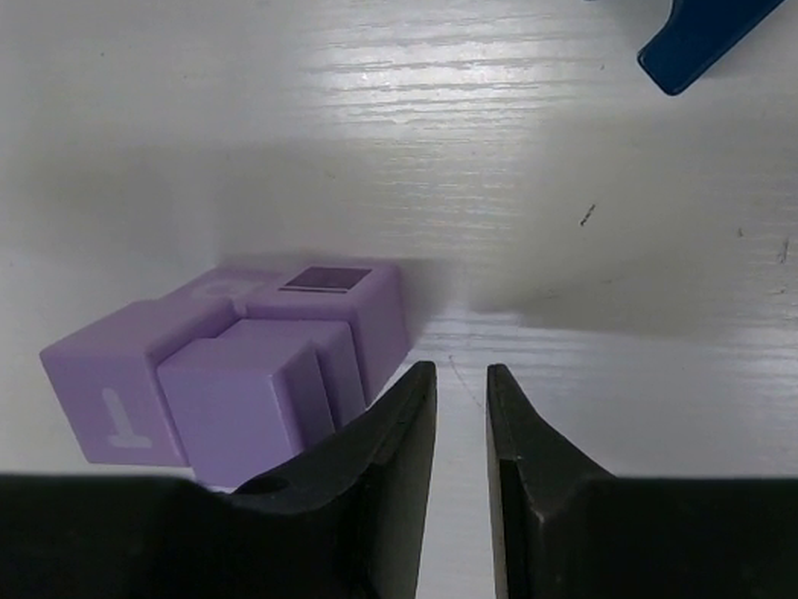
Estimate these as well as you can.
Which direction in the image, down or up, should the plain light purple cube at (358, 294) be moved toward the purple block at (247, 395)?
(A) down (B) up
(A) down
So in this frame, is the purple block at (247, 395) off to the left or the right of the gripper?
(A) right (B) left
(B) left
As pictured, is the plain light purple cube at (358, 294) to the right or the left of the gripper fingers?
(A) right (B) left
(B) left
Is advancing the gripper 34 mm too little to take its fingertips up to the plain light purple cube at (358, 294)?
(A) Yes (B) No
(B) No
